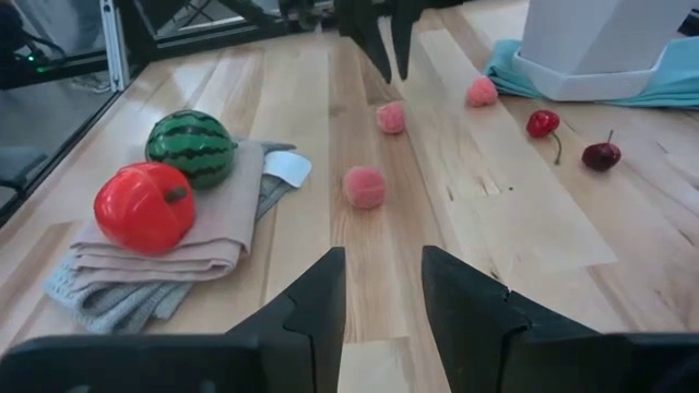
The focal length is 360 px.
Question: Turn this picture through a half turn: is the red tomato at x=144, y=202 then on the left or right of it? Return JSON.
Answer: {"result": "right"}

Question: Is the right half of the image free of the green striped melon? Return JSON.
Answer: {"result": "yes"}

Question: If this photo were rotated 90 degrees clockwise, would the red tomato at x=144, y=202 end up nearer the bottom or top? Return JSON.
Answer: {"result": "top"}

Question: If you cut the picture in two and binned the half with the green striped melon, which half, right or left, did you bin? Return JSON.
Answer: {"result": "left"}

Question: Does moving the cloth at x=671, y=91 to the image centre require increasing its x-coordinate? Return JSON.
Answer: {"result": "no"}

